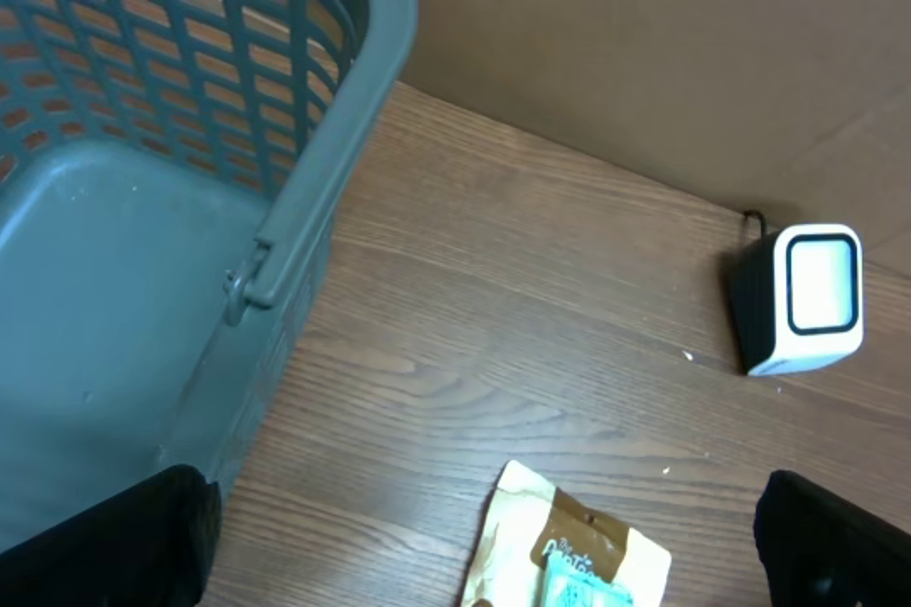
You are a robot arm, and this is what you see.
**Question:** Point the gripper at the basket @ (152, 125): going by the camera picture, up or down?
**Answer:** up

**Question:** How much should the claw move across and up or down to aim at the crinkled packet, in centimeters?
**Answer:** right by 5 cm; down by 26 cm

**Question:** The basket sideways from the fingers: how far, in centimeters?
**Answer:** left by 23 cm

